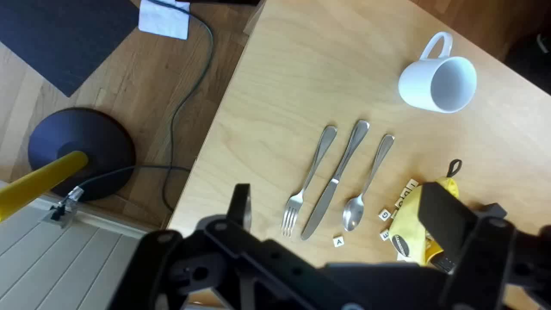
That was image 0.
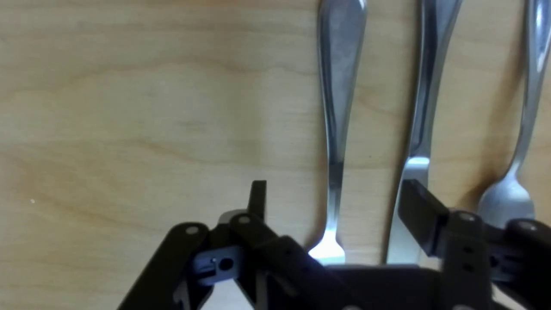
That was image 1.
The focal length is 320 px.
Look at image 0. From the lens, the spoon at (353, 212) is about 591 mm away.
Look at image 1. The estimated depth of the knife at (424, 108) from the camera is 175 mm.
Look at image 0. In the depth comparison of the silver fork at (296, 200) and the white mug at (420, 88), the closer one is the white mug.
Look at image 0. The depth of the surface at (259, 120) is 529 mm.
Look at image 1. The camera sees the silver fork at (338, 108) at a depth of 171 mm.
